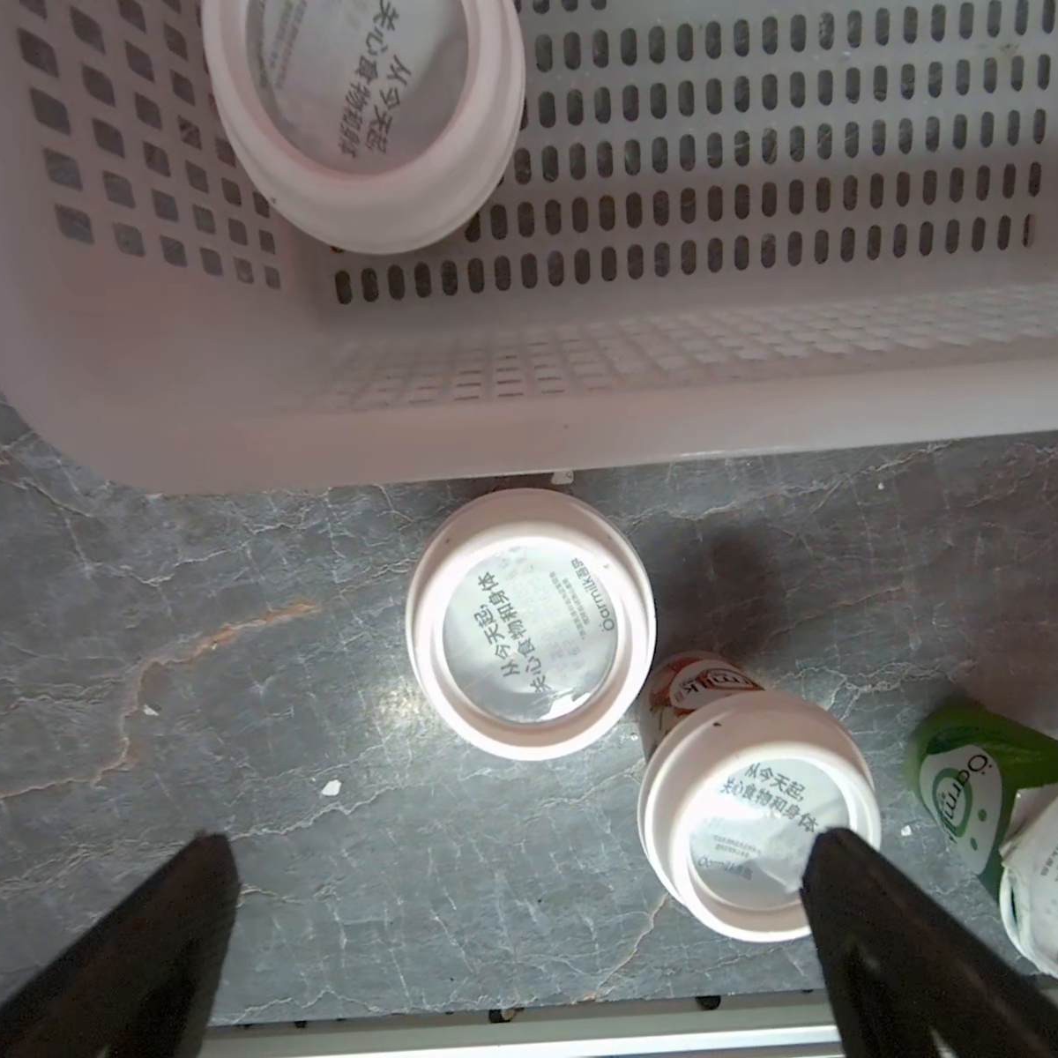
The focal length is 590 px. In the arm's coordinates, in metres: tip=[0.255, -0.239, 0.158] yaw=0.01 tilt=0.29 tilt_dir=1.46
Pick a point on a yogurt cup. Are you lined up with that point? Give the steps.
Yogurt cup: at (759, 773)
Where the gripper would land: (513, 656)
Gap right in the picture ≈ 0.076 m
Gap up in the picture ≈ -0.038 m
Picture right, in the arm's axes = (cos(yaw), sin(yaw)) = (cos(0.01), sin(0.01)) = (1.000, 0.010)
Picture up, in the arm's axes = (-sin(yaw), cos(yaw)) = (-0.010, 1.000)
Move = gap right × picture right + gap up × picture up = 0.076 × (1.000, 0.010) + (-0.038) × (-0.010, 1.000) = (0.076, -0.037) m
Goal = tip + move = (0.255, -0.239) + (0.076, -0.037) = (0.331, -0.276) m
Length of the move = √(0.076² + (-0.037)²) = 0.085 m
Lined up (within 0.02 m)? 0.085 ≥ 0.02, so no
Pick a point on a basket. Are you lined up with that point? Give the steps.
Basket: at (871, 222)
Where the gripper would land: (513, 656)
Gap right in the picture ≈ 0.130 m
Gap up in the picture ≈ 0.128 m
Picture right, in the arm's axes = (cos(yaw), sin(yaw)) = (cos(0.01), sin(0.01)) = (1.000, 0.010)
Picture up, in the arm's axes = (-sin(yaw), cos(yaw)) = (-0.010, 1.000)
Move = gap right × picture right + gap up × picture up = 0.130 × (1.000, 0.010) + 0.128 × (-0.010, 1.000) = (0.129, 0.129) m
Goal = tip + move = (0.255, -0.239) + (0.129, 0.129) = (0.384, -0.110) m
Length of the move = √(0.129² + 0.129²) = 0.182 m
Lined up (within 0.02 m)? 0.182 ≥ 0.02, so no
